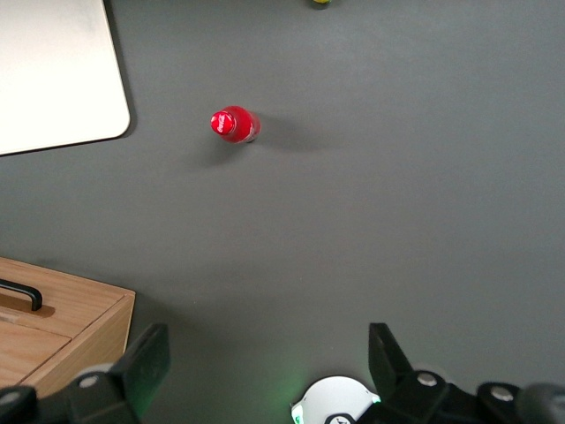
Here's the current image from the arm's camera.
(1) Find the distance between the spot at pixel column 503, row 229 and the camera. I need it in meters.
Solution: 0.627 metres
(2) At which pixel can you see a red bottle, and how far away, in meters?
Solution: column 234, row 124, 0.420 metres
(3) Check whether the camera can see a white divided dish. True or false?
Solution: False
